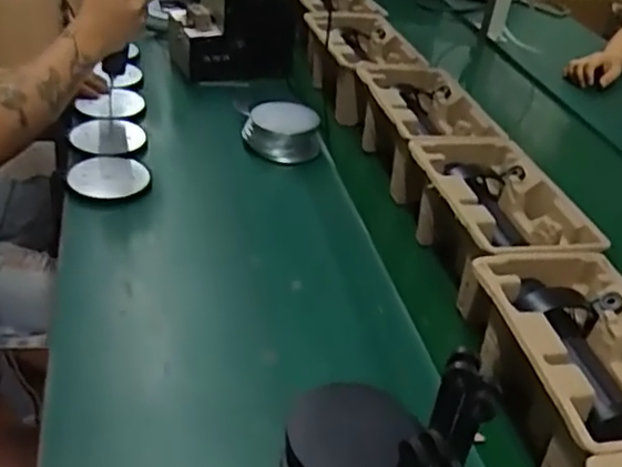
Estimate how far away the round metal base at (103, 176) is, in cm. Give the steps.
Edges: (66, 179), (151, 179)
Actual size ≈ 10.7 cm
Size in pixels = 151 − 66 = 85 px
Focal length ≈ 690 px
Distance = focal length × actual size / size in pixels = 690 × 10.7 / 85 = 86.9 cm
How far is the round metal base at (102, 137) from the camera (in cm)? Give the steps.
Edges: (68, 136), (146, 138)
Actual size ≈ 10.8 cm
Size in pixels = √((146 − 68)² + (138 − 136)²) = 78 px
Distance = focal length × actual size / size in pixels = 690 × 10.8 / 78 = 95.5 cm
